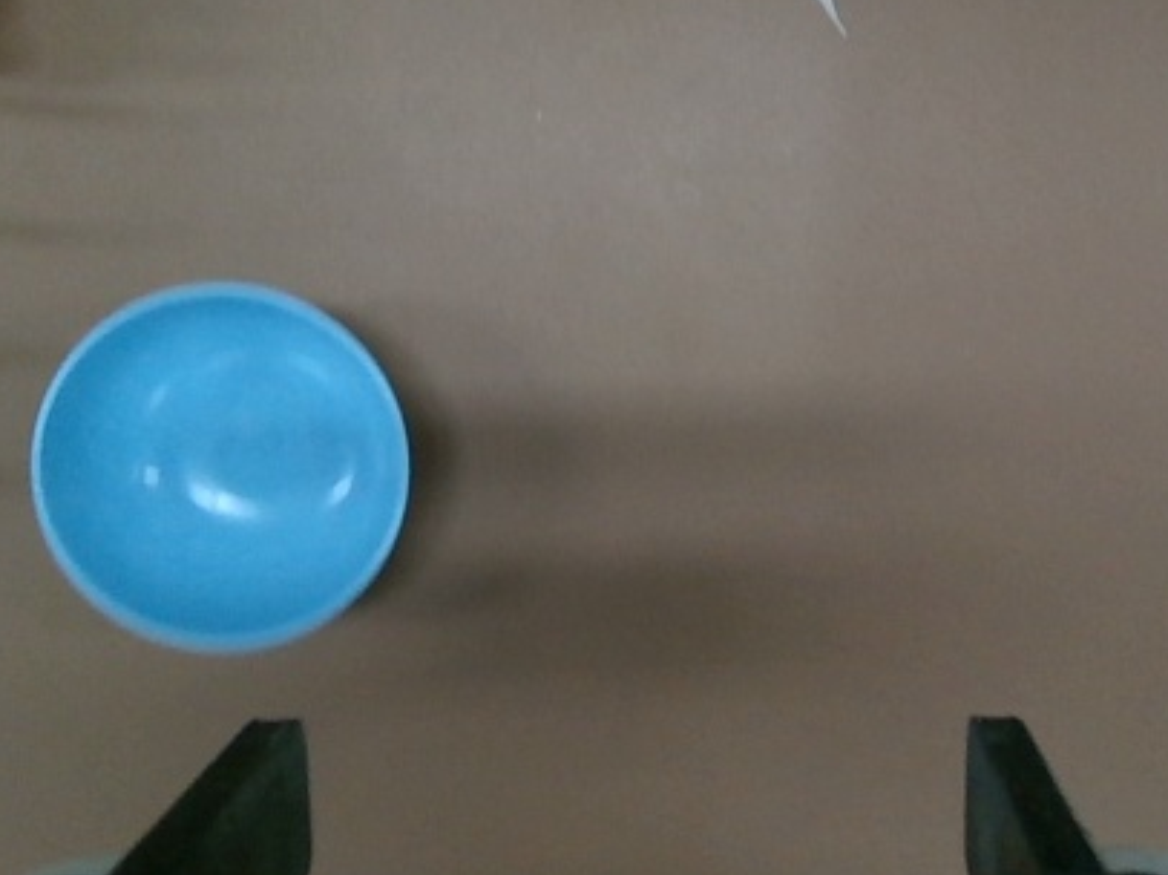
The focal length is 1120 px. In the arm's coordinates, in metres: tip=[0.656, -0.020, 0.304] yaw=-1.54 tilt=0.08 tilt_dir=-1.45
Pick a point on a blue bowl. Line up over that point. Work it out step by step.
Blue bowl: pixel (220, 450)
Spot straight below the gripper: (628, 410)
Error right in the image ≈ -0.164 m
Error up in the image ≈ -0.009 m
Image right, in the arm's axes = (cos(yaw), sin(yaw)) = (cos(-1.54), sin(-1.54)) = (0.031, -1.000)
Image up, in the arm's axes = (-sin(yaw), cos(yaw)) = (1.000, 0.031)
Move = error right × image right + error up × image up = -0.164 × (0.031, -1.000) + (-0.009) × (1.000, 0.031) = (-0.014, 0.164) m
Target = tip + move = (0.656, -0.020) + (-0.014, 0.164) = (0.642, 0.144) m
Distance to move = √((-0.014)² + 0.164²) = 0.165 m
Lined up before the move (within 0.02 m)? 0.165 ≥ 0.02, so no
